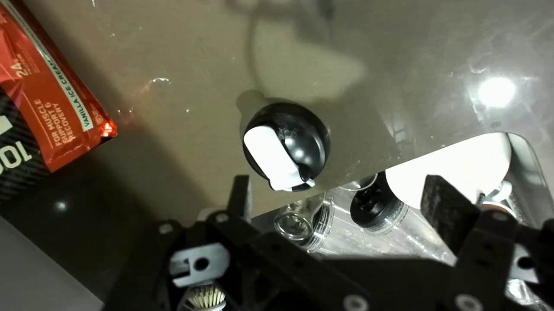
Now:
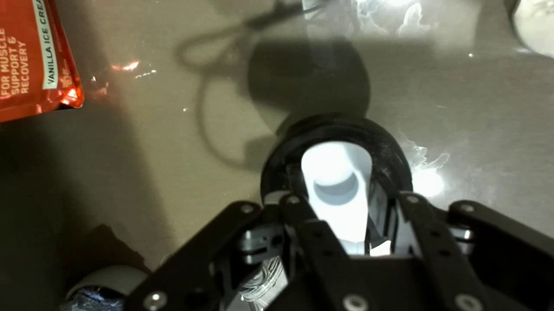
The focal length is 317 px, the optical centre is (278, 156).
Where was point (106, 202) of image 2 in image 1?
[166, 202]
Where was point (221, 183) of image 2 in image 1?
[240, 160]
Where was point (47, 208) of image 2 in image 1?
[129, 219]
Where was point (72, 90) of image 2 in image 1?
[107, 124]
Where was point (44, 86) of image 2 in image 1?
[84, 129]
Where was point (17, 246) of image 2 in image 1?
[119, 252]
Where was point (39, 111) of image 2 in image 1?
[88, 148]
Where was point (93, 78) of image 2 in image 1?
[118, 110]
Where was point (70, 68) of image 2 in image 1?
[97, 109]
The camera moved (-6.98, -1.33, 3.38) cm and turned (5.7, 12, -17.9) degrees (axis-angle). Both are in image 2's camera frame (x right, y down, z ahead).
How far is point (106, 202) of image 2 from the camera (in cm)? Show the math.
Same point in image 1: (166, 202)
Lens distortion: small
Without the rotation = (166, 202) rotated by (-5.7, -12, 17.9) degrees = (67, 188)
Parallax in x = 67 - 106 = -39 px
Pixels from centre = 67 - 278 = -211 px
Depth = (focal length * move right - pixels from centre * move ahead) / parallax = (317 * (-6.98) - (-211) * 3.38) / (-39) = (-2212.66 - (-713.18)) / (-39) = -1499.48 / (-39) = 38.4 cm
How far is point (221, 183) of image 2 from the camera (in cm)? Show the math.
Same point in image 1: (240, 160)
Lens distortion: small
Without the rotation = (240, 160) rotated by (-5.7, -12, 17.9) degrees = (166, 169)
Parallax in x = 166 - 221 = -55 px
Pixels from centre = 166 - 278 = -112 px
Depth = (focal length * move right - pixels from centre * move ahead) / parallax = (317 * (-6.98) - (-112) * 3.38) / (-55) = (-2212.66 - (-378.56)) / (-55) = -1834.1 / (-55) = 33.3 cm
